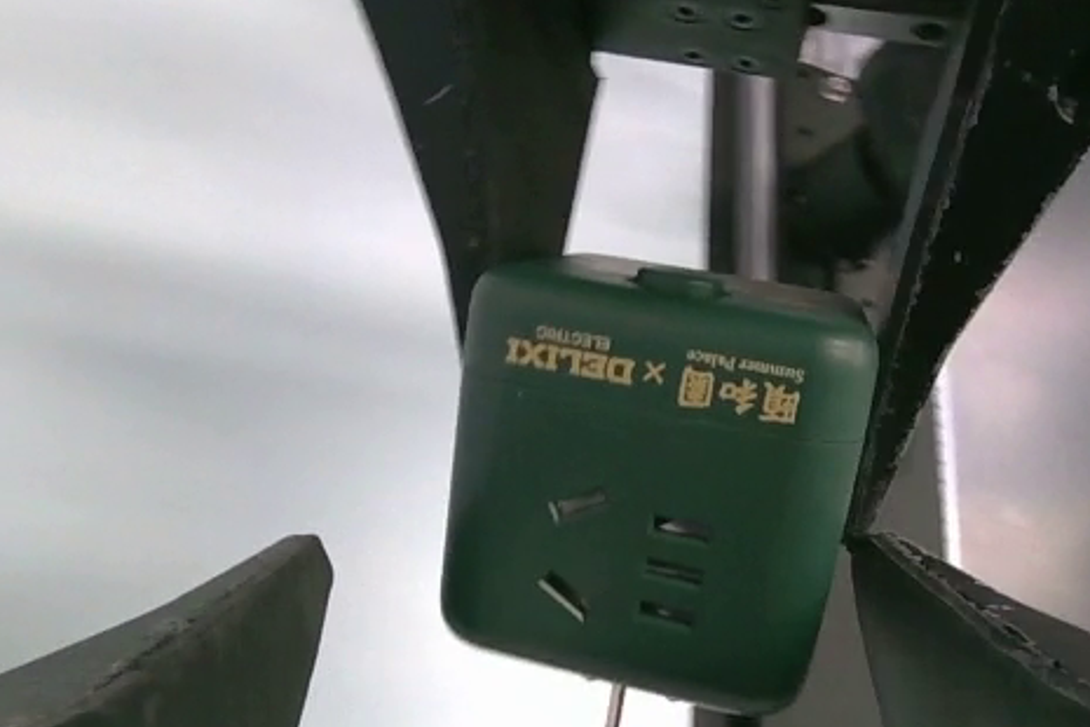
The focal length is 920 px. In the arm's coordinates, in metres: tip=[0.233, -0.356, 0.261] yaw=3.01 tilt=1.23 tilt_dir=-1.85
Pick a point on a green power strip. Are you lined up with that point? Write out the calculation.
Green power strip: at (662, 425)
Where the gripper would land if lowered vertically: (587, 559)
Gap right in the image: about -0.002 m
Gap up in the image: about 0.012 m
Image right, in the arm's axes = (cos(yaw), sin(yaw)) = (cos(3.01), sin(3.01)) = (-0.991, 0.131)
Image up, in the arm's axes = (-sin(yaw), cos(yaw)) = (-0.131, -0.991)
Move = gap right * image right + gap up * image up = -0.002 * (-0.991, 0.131) + 0.012 * (-0.131, -0.991) = (0.000, -0.012) m
Target = tip + move = (0.233, -0.356) + (0.000, -0.012) = (0.233, -0.368) m
Length of the move = sqrt(0.000^2 + (-0.012)^2) = 0.012 m
Lined up (within 0.02 m)? 0.012 < 0.02, so yes
